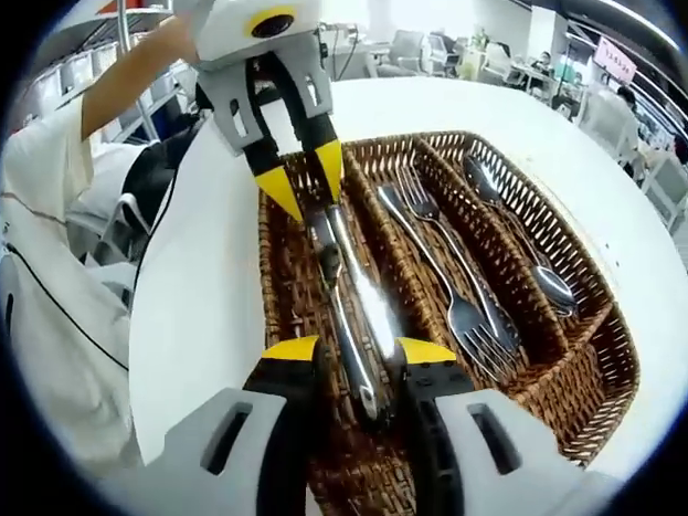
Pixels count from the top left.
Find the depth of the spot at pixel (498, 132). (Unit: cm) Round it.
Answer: 33 cm.
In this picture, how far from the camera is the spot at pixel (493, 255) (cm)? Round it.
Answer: 16 cm.
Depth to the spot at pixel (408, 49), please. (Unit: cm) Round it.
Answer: 202 cm.
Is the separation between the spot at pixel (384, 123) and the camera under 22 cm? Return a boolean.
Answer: False
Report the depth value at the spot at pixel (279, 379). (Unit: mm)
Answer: 78 mm.
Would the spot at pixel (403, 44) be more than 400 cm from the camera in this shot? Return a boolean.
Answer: False
